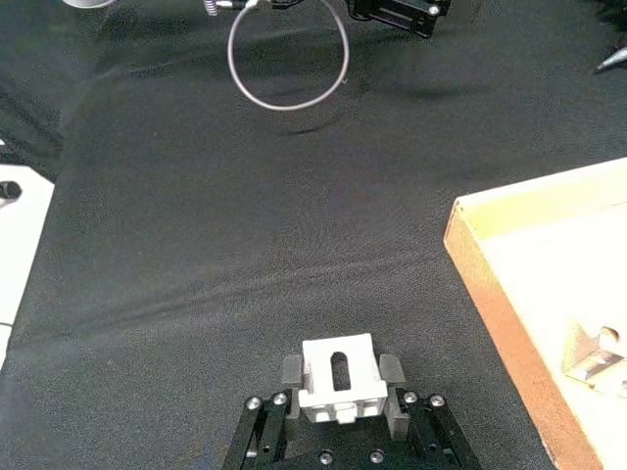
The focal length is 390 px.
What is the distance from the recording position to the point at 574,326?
198mm

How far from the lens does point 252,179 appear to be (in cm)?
27.9

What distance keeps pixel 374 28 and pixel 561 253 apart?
278mm

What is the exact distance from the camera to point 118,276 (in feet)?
0.792

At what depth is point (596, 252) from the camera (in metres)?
0.222

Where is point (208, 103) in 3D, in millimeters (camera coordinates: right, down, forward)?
(-91, -115, 334)

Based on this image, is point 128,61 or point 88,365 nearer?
point 88,365

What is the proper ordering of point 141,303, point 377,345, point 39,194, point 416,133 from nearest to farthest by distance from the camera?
point 377,345
point 141,303
point 416,133
point 39,194

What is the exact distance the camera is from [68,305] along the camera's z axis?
0.233 m

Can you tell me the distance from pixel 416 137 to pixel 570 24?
21.5 cm

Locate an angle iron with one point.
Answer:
(339, 376)

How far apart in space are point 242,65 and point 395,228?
0.752 feet

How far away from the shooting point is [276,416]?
0.130 m

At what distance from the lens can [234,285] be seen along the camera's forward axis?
231 mm

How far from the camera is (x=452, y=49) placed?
0.350 metres

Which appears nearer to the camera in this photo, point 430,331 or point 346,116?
point 430,331

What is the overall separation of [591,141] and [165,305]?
0.310 m

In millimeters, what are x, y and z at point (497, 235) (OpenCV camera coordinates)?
(112, 0, 232)
